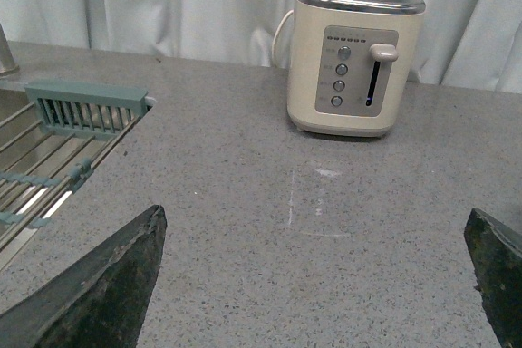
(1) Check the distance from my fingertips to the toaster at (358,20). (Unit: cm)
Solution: Roughly 35.0 cm
